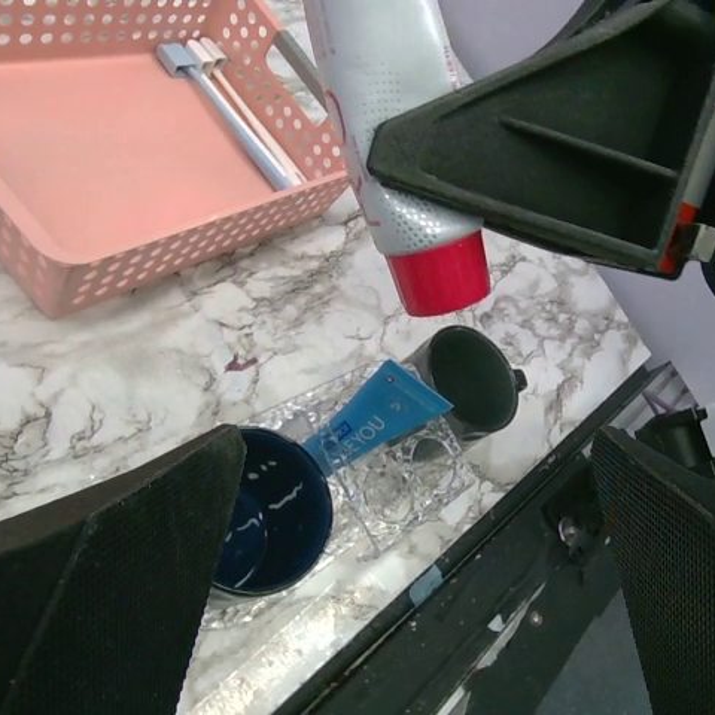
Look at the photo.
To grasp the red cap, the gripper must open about two centimetres.
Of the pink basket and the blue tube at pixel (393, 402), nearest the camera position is the blue tube.
